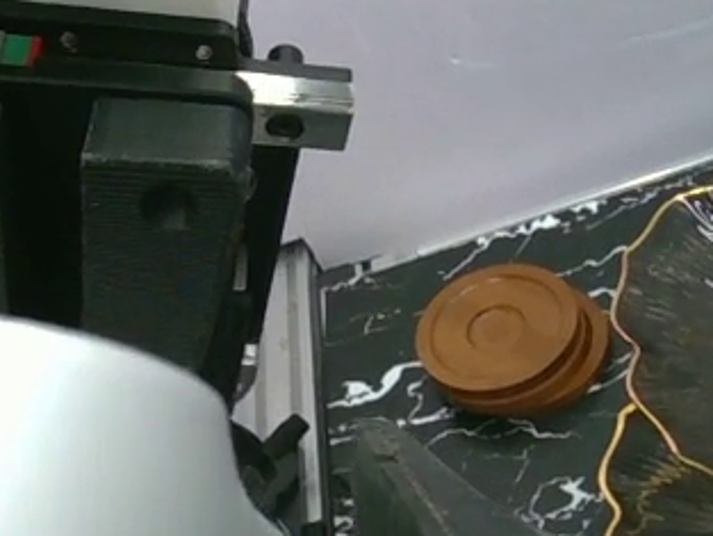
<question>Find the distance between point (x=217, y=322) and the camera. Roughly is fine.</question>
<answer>About 15 centimetres from the camera.</answer>
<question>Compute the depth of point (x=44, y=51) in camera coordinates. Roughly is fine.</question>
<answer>That's 14 centimetres.</answer>
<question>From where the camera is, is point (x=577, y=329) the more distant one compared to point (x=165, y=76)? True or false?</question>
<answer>True</answer>
